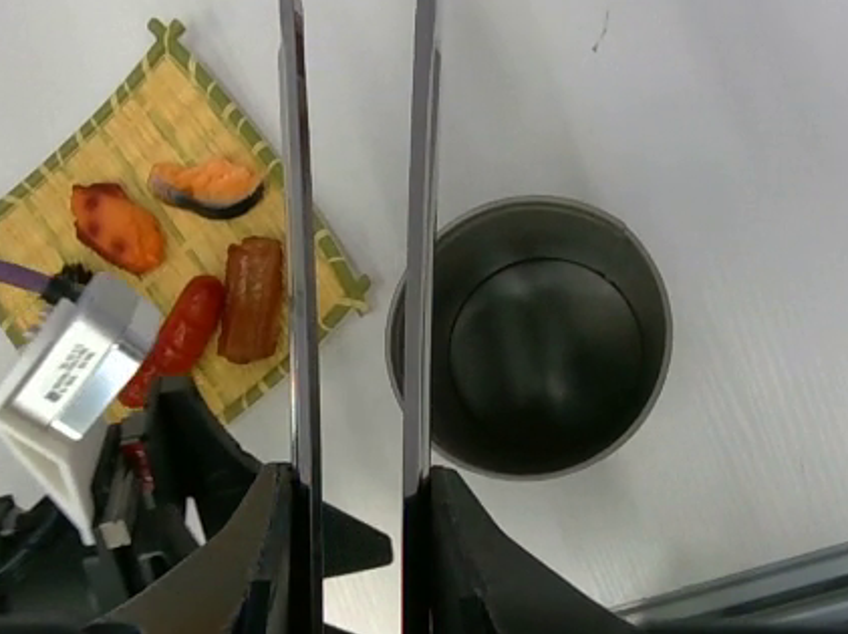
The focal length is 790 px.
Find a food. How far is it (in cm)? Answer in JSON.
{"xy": [254, 264], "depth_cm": 45.3}
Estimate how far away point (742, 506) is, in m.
0.410
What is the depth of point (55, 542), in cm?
25.9
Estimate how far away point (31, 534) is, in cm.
26.2
